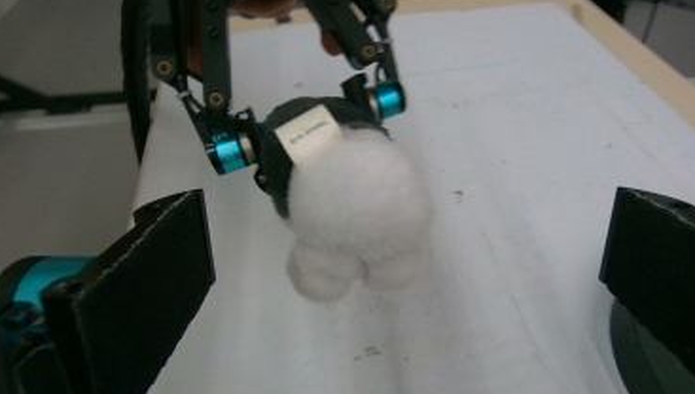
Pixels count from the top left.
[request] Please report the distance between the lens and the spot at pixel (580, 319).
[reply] 260 millimetres
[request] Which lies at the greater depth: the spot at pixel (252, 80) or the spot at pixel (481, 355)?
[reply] The spot at pixel (252, 80)
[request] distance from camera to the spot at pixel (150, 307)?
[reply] 70 millimetres
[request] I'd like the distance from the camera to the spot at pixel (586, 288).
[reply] 273 millimetres
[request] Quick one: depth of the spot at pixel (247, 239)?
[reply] 308 millimetres
